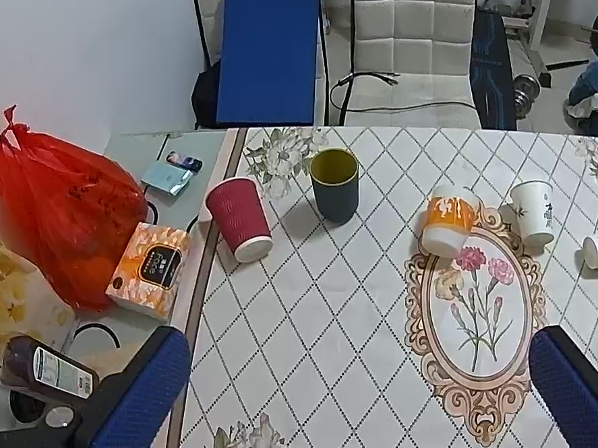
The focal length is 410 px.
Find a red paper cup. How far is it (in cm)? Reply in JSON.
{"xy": [236, 209], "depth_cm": 58.2}
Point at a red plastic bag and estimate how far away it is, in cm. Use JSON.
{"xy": [75, 207], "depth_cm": 50.8}
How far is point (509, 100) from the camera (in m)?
1.670
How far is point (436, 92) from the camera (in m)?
1.277
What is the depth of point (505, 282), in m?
0.577
